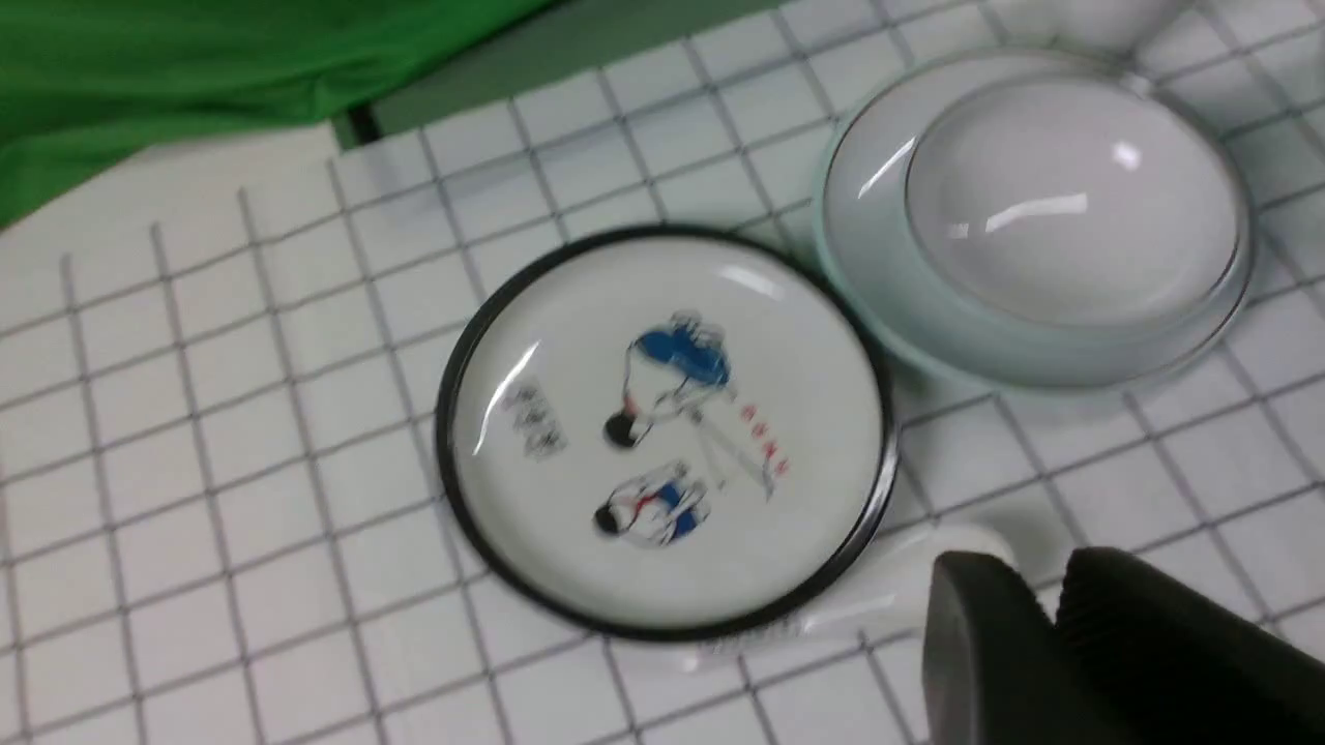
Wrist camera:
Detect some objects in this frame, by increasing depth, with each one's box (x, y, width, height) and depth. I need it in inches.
1. white plate with black rim: [436, 227, 574, 416], 15.6 in
2. white bowl: [905, 74, 335, 258], 16.1 in
3. white bowl: [814, 49, 440, 344], 16.2 in
4. green cloth: [0, 0, 552, 228], 17.6 in

